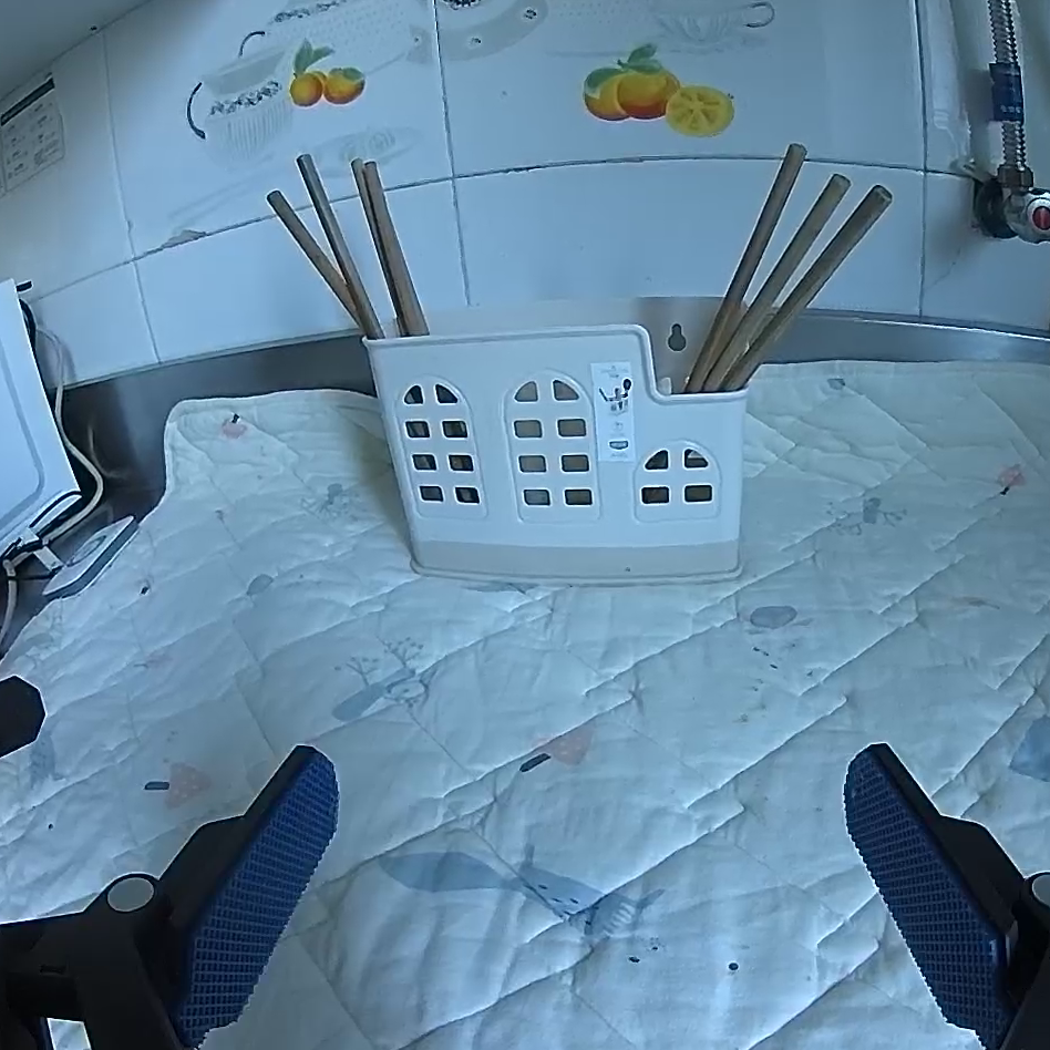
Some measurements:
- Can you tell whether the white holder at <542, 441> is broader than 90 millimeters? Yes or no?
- Yes
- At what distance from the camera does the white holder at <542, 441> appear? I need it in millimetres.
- 334 millimeters
